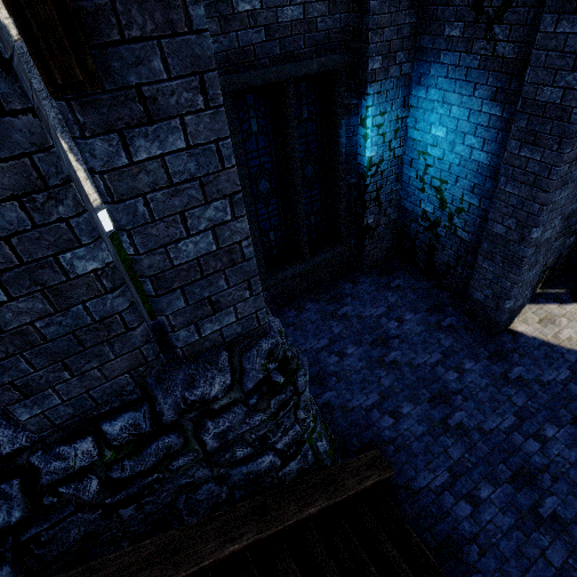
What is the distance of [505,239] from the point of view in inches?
227

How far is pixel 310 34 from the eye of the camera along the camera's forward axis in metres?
5.33

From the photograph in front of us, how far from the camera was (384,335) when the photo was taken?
23.6 feet

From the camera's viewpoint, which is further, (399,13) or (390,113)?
(390,113)

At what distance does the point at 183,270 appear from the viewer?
2.63m

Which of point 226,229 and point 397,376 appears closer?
point 226,229

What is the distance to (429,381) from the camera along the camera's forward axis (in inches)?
249

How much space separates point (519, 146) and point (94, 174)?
5.44 meters

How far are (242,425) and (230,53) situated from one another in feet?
15.6

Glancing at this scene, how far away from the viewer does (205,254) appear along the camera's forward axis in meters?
2.64

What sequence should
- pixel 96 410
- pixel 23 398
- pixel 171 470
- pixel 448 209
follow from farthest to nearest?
pixel 448 209, pixel 171 470, pixel 96 410, pixel 23 398

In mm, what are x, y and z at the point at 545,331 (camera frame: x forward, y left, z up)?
(6796, -4957, -833)

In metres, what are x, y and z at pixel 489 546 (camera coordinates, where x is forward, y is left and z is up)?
(4.53, -2.51, -3.20)

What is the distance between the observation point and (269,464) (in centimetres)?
391

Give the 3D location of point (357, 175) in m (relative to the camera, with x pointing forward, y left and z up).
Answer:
(7.28, -1.41, 2.30)

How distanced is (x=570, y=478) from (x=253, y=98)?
23.9 feet

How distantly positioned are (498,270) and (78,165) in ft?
84.1

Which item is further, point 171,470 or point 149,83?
point 171,470

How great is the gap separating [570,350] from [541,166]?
364cm

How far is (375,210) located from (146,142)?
6294 millimetres

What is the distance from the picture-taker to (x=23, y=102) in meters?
1.73

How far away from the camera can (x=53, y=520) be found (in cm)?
293

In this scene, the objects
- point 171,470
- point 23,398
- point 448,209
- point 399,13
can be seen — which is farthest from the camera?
point 448,209
